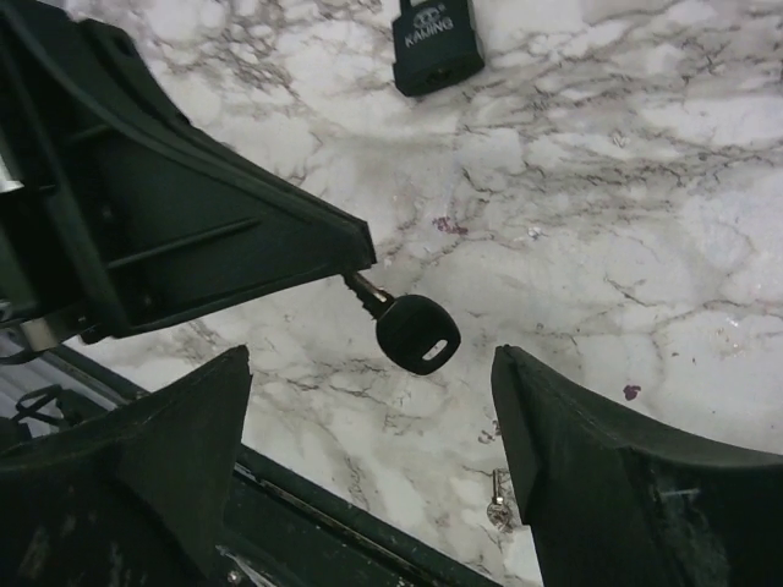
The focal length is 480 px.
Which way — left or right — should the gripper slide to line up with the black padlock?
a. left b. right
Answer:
b. right
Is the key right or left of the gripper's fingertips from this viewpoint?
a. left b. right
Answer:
b. right
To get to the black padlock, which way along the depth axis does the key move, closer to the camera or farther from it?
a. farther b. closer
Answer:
a. farther
